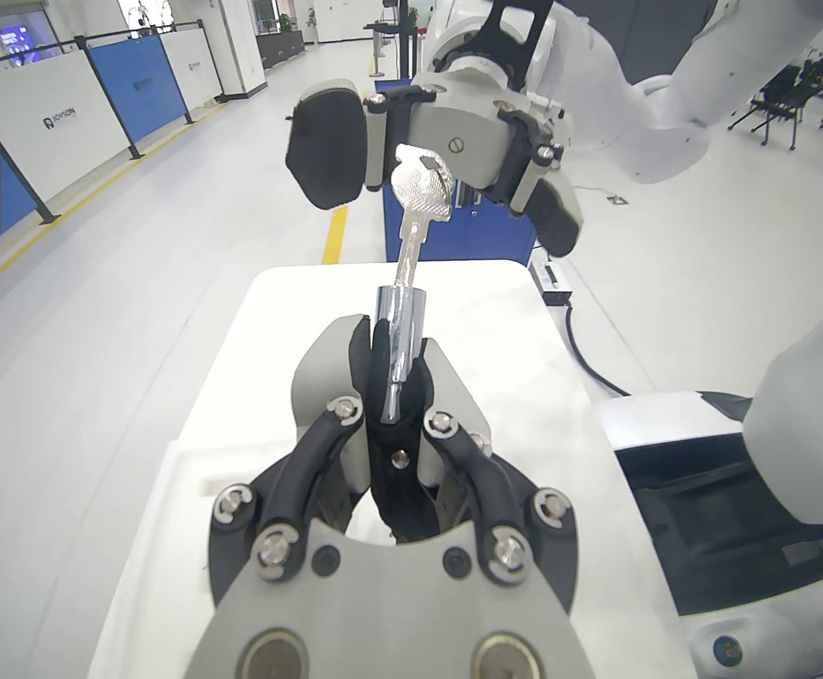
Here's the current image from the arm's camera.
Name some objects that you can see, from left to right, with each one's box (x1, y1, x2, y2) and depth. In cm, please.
- blue barrier panel: [90, 35, 186, 142], 311.9 cm
- white barrier panel: [160, 28, 222, 111], 385.8 cm
- blue barrier panel: [376, 80, 536, 266], 121.8 cm

